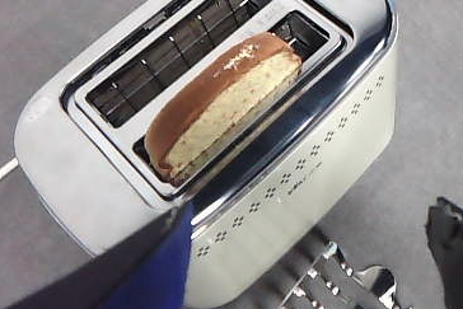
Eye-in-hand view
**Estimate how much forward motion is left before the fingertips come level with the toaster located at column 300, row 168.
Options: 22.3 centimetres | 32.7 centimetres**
22.3 centimetres

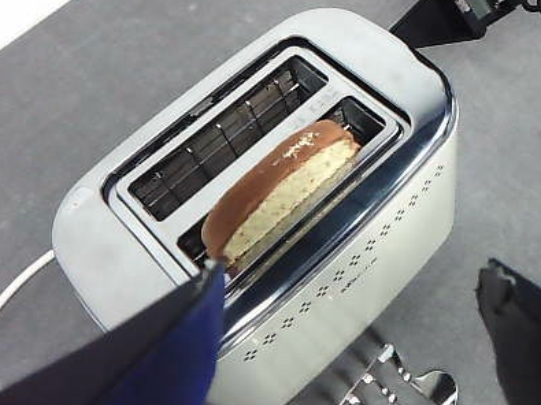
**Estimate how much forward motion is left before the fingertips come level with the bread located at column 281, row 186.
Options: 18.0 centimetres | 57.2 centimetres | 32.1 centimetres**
18.0 centimetres

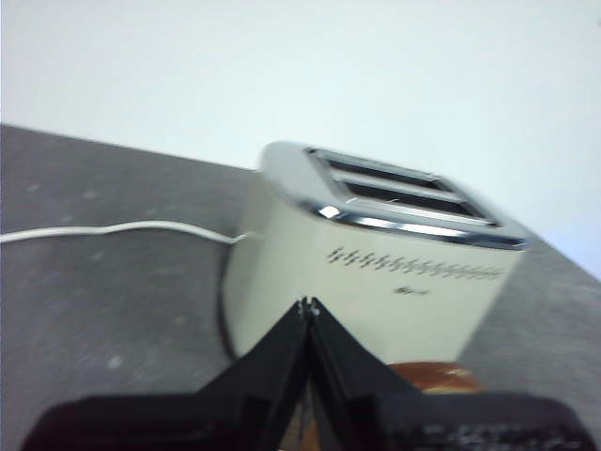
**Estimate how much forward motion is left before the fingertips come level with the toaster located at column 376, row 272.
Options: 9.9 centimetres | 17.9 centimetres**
17.9 centimetres

